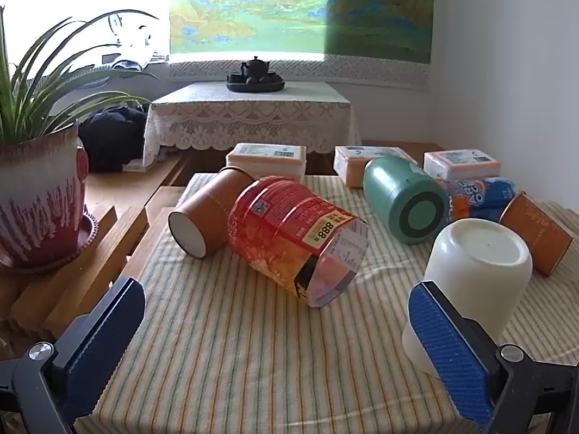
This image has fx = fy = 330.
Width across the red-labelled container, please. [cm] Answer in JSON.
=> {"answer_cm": 7.5}
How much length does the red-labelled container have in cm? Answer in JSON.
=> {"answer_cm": 11.8}
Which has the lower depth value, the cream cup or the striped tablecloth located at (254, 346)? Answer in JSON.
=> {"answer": "cream cup"}
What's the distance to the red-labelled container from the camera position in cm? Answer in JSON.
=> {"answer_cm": 23.8}
